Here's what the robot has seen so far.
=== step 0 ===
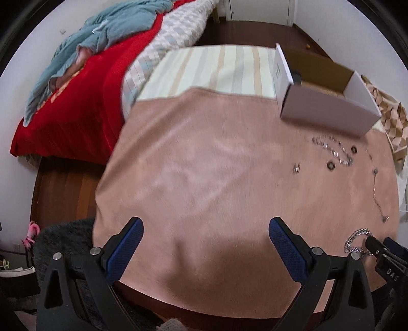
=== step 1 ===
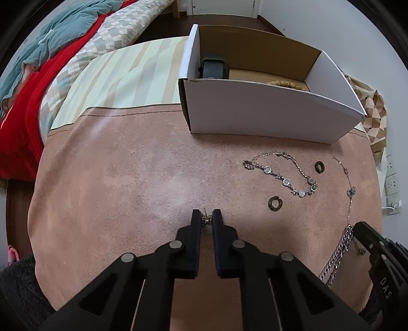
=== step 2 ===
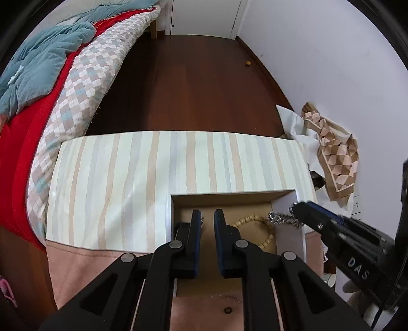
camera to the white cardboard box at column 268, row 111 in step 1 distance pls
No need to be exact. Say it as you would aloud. Eleven centimetres
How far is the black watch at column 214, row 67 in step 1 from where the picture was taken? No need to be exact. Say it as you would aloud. Twelve centimetres
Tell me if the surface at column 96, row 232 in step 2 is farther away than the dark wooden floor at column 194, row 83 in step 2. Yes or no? No
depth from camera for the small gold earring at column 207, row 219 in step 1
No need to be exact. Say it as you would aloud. Thirteen centimetres
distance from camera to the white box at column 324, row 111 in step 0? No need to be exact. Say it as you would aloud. Sixteen centimetres
